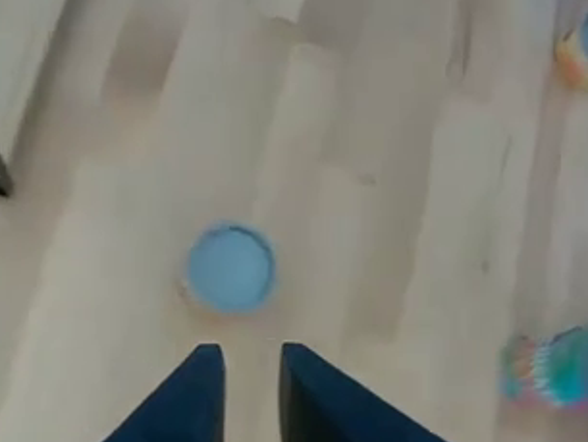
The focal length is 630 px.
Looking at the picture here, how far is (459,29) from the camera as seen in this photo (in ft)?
1.994

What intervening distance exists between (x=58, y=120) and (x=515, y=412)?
0.435m

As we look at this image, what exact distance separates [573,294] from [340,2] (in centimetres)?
32.3

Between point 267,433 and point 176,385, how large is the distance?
0.404 meters

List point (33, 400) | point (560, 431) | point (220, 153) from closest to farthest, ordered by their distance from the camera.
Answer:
point (33, 400) → point (220, 153) → point (560, 431)

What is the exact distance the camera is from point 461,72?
597mm

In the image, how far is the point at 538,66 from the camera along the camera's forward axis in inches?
24.60

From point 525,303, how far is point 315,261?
0.187 m

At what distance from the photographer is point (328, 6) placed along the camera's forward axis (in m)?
0.572

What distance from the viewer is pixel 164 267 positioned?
0.470 m

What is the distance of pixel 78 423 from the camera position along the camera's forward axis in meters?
0.422

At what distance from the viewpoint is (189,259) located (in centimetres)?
42.4

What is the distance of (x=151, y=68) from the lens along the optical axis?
1.660 ft

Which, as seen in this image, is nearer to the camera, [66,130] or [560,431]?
[66,130]

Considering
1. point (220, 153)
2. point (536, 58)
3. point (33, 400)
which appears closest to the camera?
point (33, 400)

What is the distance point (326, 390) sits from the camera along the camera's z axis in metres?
0.086

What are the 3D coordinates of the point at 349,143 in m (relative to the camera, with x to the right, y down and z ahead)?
(0.043, -0.064, 0.544)

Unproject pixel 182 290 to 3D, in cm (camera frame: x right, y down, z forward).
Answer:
(-8.7, 5.3, 47.0)

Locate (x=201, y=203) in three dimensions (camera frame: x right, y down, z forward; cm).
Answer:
(-7.5, -1.4, 49.1)

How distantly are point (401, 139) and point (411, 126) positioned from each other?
0.64 inches

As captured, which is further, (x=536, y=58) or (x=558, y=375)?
(x=536, y=58)

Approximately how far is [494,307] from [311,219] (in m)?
0.172
